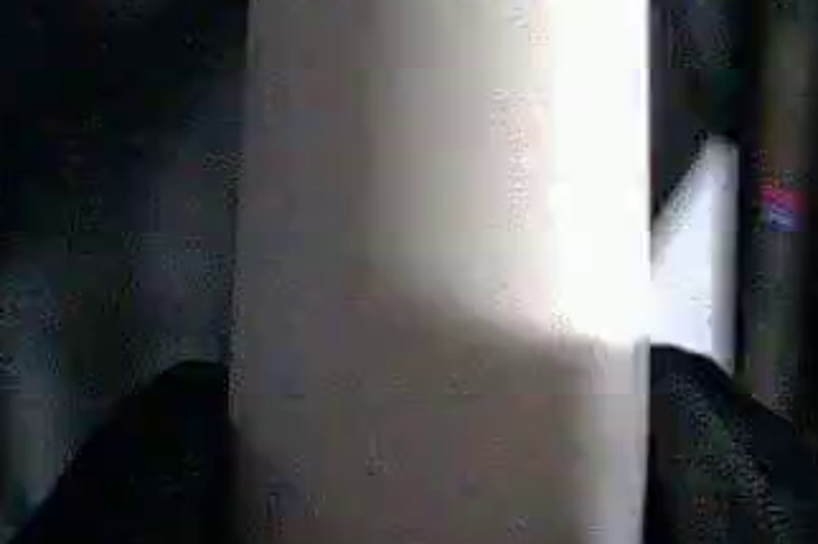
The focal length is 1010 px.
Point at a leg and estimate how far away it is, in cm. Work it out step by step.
Position in the image: (448, 209)
Endpoints: (237, 311), (646, 313)
Size in the image = sqrt((646 - 237)^2 + (313 - 311)^2) = 409 px
Real size ≈ 3.7 cm
Distance from the camera = focal length * real size / size in the image = 1010 * 3.7 / 409 = 9.1 cm
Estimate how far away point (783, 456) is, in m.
0.08
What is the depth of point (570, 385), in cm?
8.4
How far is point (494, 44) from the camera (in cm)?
8.5
